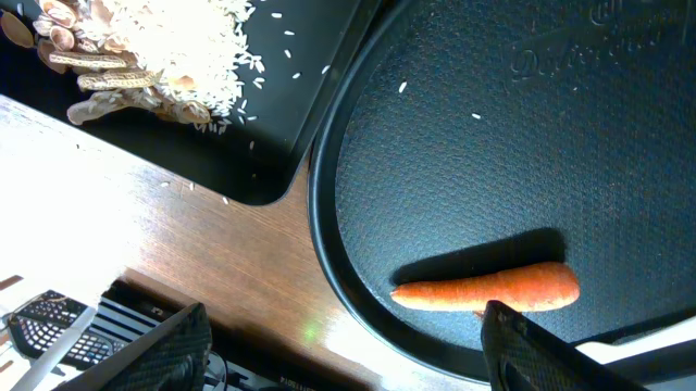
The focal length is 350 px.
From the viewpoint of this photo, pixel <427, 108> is 8.3 inches away.
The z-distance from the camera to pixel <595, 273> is 10.2 inches.
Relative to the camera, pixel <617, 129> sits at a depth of 8.1 inches.
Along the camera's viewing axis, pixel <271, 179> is 9.1 inches out.
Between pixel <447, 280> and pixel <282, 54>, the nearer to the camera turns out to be pixel <282, 54>.
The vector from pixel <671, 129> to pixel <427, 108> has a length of 5.5 inches.
